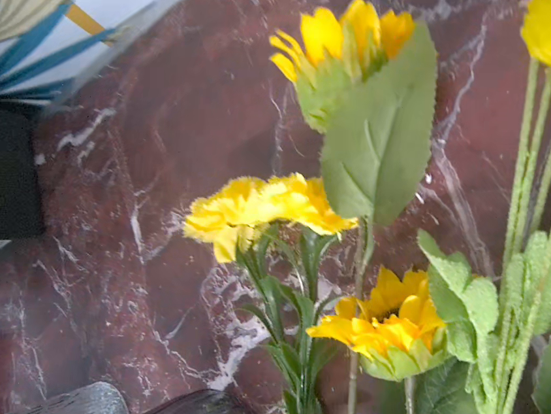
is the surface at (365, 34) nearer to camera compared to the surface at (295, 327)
Yes
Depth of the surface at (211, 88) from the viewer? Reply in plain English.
It's 392 mm away.
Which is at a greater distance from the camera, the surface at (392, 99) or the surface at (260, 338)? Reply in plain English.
That's the surface at (260, 338).
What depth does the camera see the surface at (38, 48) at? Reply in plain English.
About 532 mm from the camera.
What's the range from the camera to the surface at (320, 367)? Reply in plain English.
About 278 mm from the camera.
